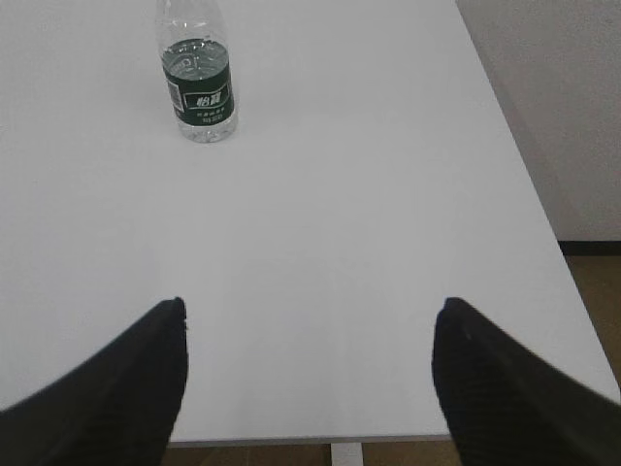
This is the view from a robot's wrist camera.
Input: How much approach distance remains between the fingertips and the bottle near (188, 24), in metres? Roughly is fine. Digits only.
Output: 0.33
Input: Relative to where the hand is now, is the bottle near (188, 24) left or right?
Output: left
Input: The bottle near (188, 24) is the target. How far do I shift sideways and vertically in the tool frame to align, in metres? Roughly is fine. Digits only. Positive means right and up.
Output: -0.09, 0.05
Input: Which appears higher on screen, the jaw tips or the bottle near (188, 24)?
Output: the bottle near (188, 24)
